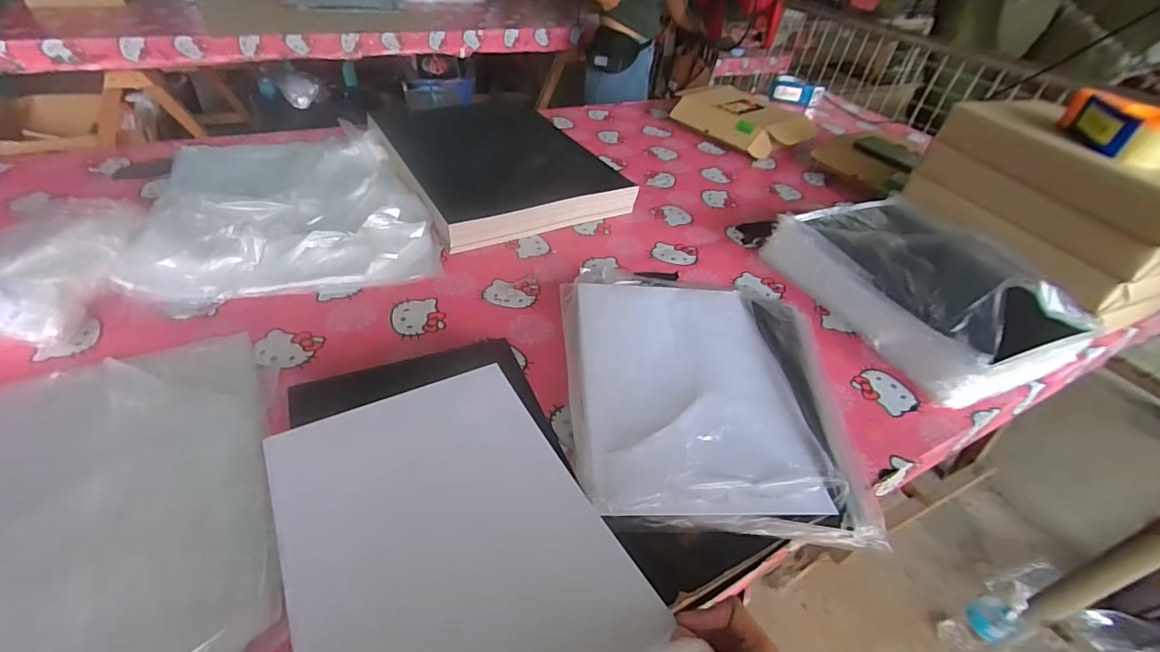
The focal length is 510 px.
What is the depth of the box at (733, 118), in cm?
138.3
